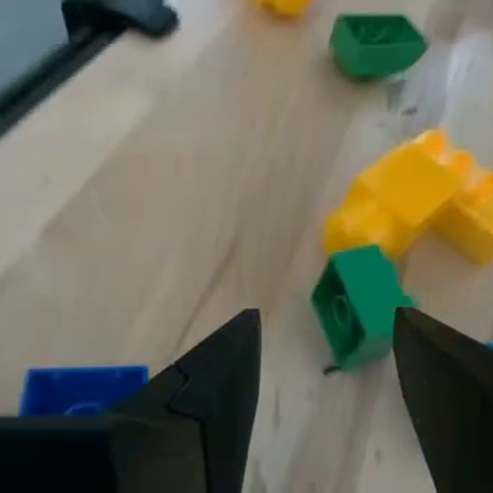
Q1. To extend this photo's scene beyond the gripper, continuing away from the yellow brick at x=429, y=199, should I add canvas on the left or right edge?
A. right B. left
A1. B

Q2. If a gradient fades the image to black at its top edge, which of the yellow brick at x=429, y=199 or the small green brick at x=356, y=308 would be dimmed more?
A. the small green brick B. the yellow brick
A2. B

